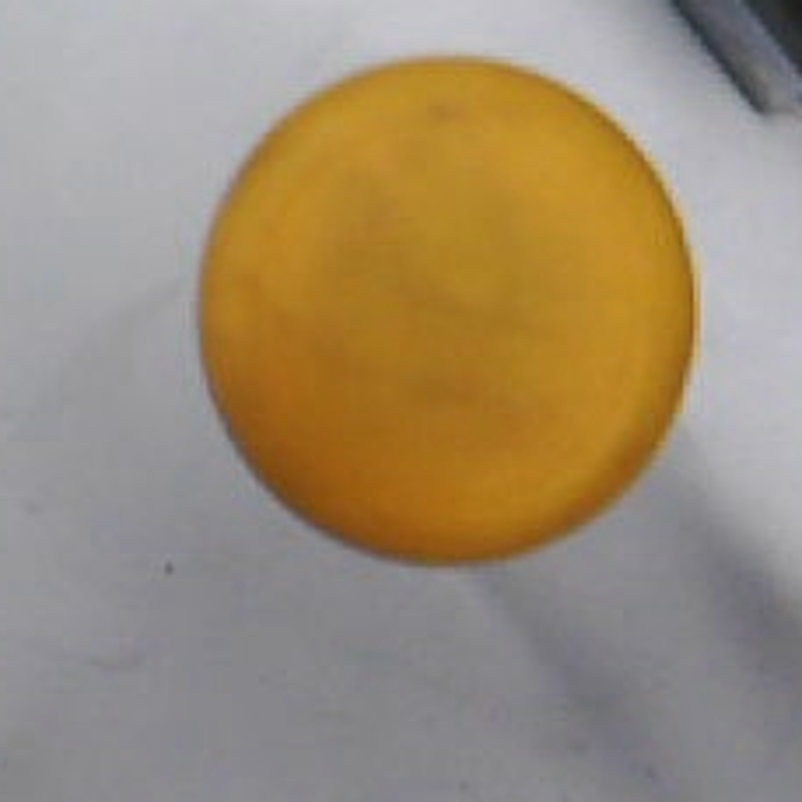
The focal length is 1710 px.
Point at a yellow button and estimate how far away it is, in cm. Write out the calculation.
Location: (450, 278)
Endpoints: (336, 90), (559, 535)
Size in the image = √((559 - 336)² + (535 - 90)²) = 498 px
Real size ≈ 3.8 cm
Depth = focal length × real size / size in the image = 1710 × 3.8 / 498 = 13.0 cm
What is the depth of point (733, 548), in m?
0.21
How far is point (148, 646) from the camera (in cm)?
20.5
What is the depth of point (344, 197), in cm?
12.9
